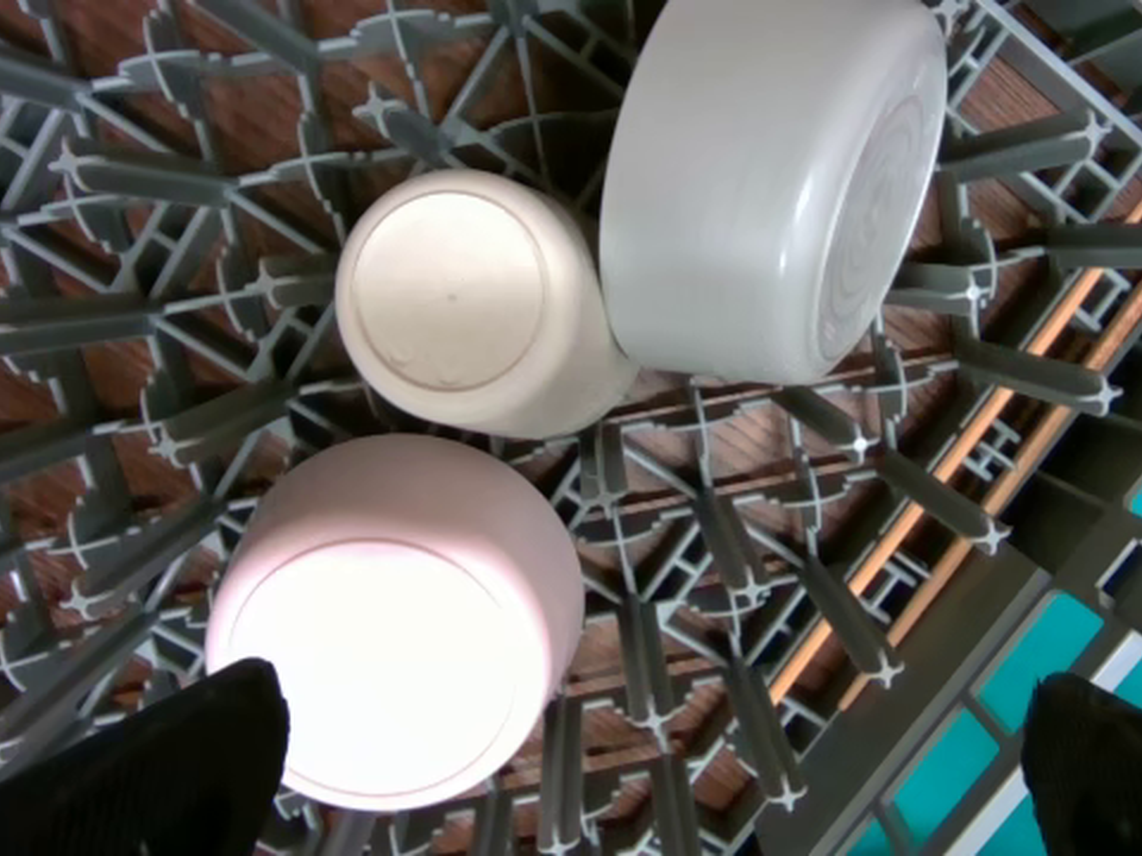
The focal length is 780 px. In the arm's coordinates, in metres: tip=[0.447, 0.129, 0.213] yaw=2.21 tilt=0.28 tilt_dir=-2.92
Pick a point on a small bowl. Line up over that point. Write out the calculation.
Small bowl: at (786, 98)
Where the gripper would land: (596, 416)
Offset right in the picture ≈ 0.035 m
Offset up in the picture ≈ 0.087 m
Picture right, in the arm's axes = (cos(yaw), sin(yaw)) = (cos(2.21), sin(2.21)) = (-0.597, 0.803)
Picture up, in the arm's axes = (-sin(yaw), cos(yaw)) = (-0.803, -0.597)
Move = offset right × picture right + offset up × picture up = 0.035 × (-0.597, 0.803) + 0.087 × (-0.803, -0.597) = (-0.091, -0.024) m
New position = tip + move = (0.447, 0.129) + (-0.091, -0.024) = (0.356, 0.105) m
Distance to move = √((-0.091)² + (-0.024)²) = 0.094 m
Lined up to begin with (within 0.02 m)? 0.094 ≥ 0.02, so no
